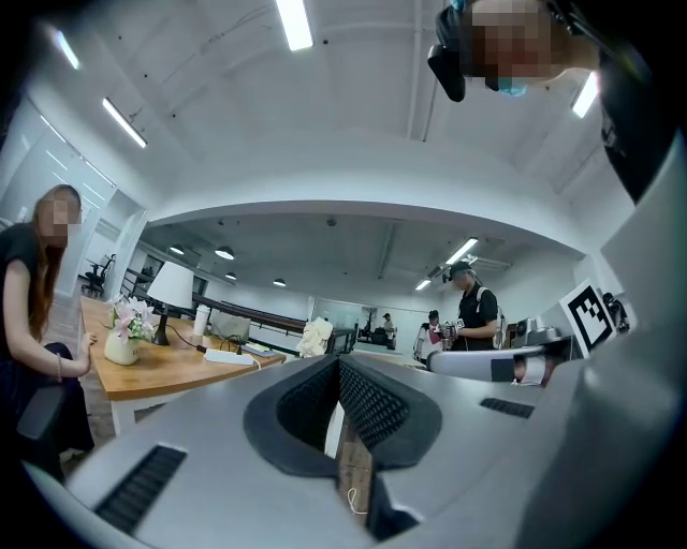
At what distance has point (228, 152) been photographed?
7.403ft

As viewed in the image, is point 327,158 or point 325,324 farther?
point 327,158

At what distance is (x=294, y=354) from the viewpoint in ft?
3.689

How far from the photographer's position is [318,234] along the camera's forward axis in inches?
173.85

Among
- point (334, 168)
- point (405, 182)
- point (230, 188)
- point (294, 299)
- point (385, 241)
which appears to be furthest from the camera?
point (294, 299)

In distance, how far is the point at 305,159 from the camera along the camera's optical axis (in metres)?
1.813

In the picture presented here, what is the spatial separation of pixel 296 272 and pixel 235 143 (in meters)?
4.780

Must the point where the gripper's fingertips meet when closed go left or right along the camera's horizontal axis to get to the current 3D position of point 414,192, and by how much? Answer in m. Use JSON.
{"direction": "right", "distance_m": 0.730}

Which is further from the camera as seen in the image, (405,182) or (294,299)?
(294,299)

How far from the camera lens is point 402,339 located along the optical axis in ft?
17.568

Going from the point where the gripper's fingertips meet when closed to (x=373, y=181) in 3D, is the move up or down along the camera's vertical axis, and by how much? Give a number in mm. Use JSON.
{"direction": "up", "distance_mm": 1018}

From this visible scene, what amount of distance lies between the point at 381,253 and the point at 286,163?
3.638 m

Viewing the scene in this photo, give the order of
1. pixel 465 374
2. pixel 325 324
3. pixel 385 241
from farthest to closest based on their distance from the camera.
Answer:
pixel 385 241 > pixel 325 324 > pixel 465 374

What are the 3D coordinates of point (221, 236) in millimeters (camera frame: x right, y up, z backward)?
(-4198, 1360, -4922)

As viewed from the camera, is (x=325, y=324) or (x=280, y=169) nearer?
(x=325, y=324)

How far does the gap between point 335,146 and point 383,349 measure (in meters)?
3.294

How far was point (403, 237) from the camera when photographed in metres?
3.918

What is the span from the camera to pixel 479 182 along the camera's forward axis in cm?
137.9

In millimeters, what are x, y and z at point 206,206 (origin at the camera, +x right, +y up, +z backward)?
(-1895, 973, -1814)

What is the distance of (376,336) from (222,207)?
456.0 centimetres

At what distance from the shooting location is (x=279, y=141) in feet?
6.702

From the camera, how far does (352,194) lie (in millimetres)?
1475

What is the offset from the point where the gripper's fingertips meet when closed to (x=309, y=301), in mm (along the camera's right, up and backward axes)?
(-1117, -944, -5685)

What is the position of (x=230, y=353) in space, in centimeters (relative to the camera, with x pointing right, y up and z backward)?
(-52.2, -37.6, -64.0)

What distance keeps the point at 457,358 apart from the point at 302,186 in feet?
6.284

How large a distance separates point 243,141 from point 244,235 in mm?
3181

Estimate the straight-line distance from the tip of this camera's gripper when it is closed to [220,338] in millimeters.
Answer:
1220
